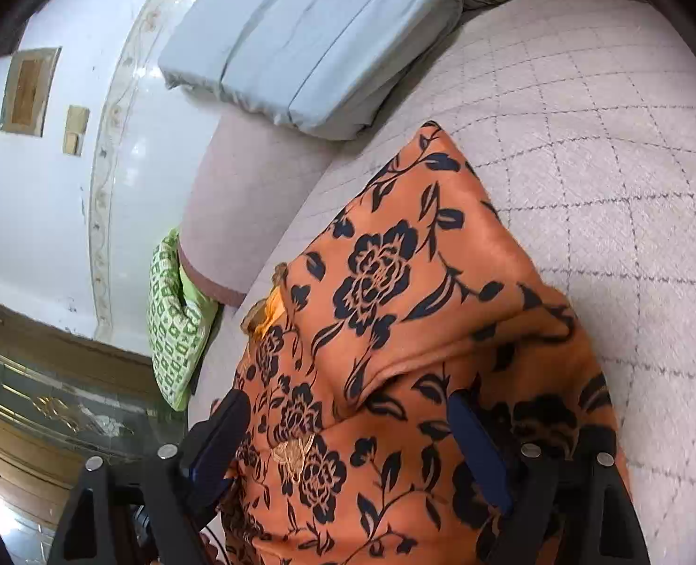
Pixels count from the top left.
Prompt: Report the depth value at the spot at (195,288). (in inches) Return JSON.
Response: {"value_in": 26}

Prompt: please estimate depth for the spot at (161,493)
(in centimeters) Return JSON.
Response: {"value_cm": 4}

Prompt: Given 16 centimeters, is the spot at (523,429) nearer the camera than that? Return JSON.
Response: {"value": true}

